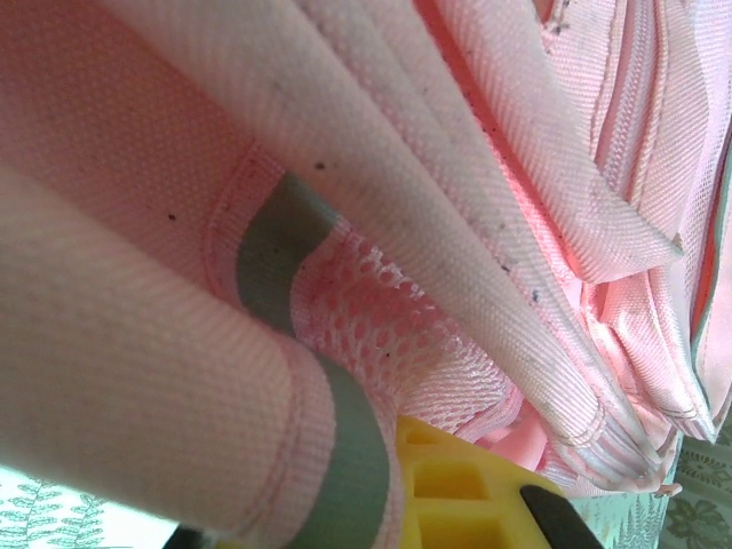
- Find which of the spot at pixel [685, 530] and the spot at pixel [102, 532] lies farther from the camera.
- The spot at pixel [685, 530]
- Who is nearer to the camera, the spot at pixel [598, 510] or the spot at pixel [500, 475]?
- The spot at pixel [500, 475]
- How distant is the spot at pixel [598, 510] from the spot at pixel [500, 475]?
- Approx. 442 millimetres
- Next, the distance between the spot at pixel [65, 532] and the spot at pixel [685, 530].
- Approx. 675 millimetres
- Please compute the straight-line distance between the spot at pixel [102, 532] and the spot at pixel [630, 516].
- Approx. 507 millimetres
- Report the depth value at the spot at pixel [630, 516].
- Approx. 464 millimetres
